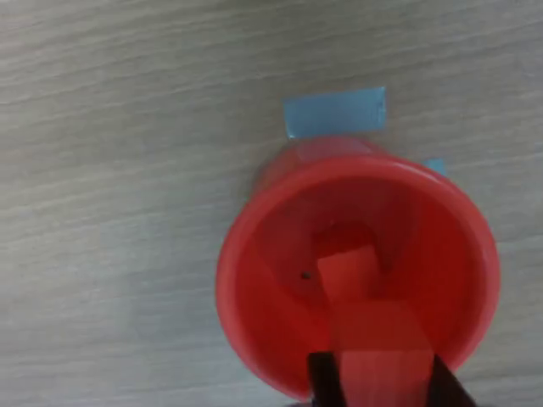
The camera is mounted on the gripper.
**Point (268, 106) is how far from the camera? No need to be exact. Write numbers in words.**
Twenty-three centimetres.

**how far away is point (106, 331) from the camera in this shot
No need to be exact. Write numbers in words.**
Twenty-seven centimetres.

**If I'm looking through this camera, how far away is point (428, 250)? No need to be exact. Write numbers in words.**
Twenty-two centimetres.

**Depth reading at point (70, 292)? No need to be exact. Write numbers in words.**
Twenty-six centimetres.

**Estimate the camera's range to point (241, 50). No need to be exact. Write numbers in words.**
Twenty-two centimetres.

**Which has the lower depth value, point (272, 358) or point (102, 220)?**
Point (272, 358).

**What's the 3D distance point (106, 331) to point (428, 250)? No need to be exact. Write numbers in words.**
Sixteen centimetres.

